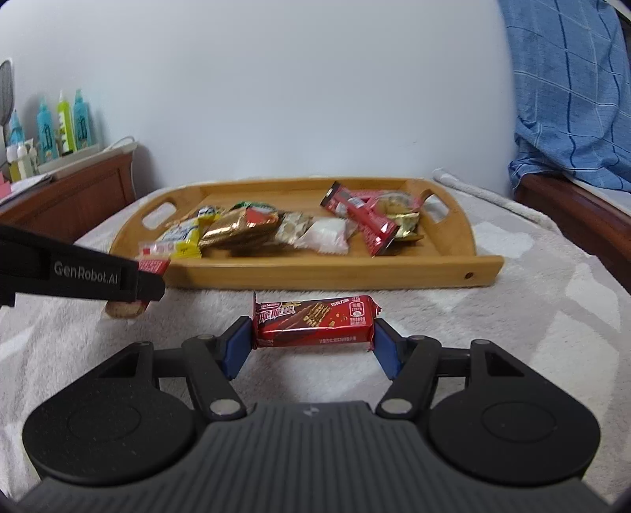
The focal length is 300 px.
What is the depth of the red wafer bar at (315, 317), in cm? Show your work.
Actual size ≈ 2.3 cm
Endpoints: (315, 299), (316, 344)
Size in pixels = √((316 - 315)² + (344 - 299)²) = 45 px
Distance from the camera = focal length · actual size / size in pixels = 300 · 2.3 / 45 = 15.3 cm
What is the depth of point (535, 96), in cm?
43.4
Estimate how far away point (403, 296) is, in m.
0.213
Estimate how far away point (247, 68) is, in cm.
56.4
